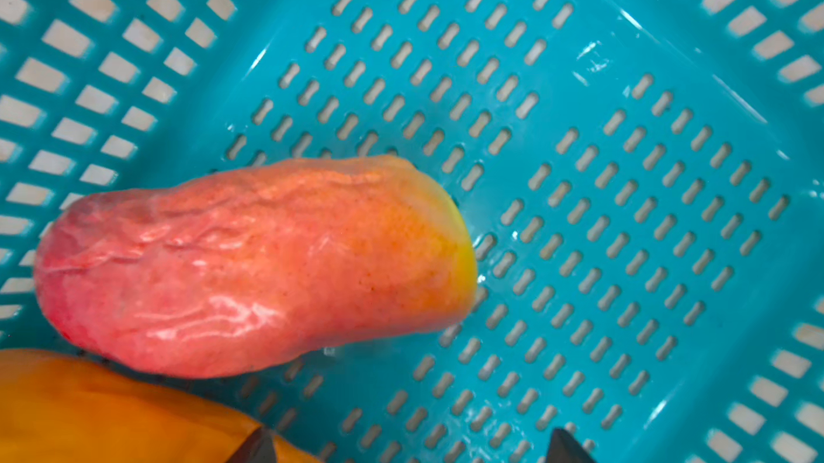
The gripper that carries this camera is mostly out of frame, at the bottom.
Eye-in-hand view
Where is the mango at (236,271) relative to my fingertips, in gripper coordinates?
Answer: left 4.4 cm / up 3.9 cm / forward 1.7 cm
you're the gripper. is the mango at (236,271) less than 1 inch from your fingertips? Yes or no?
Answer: no
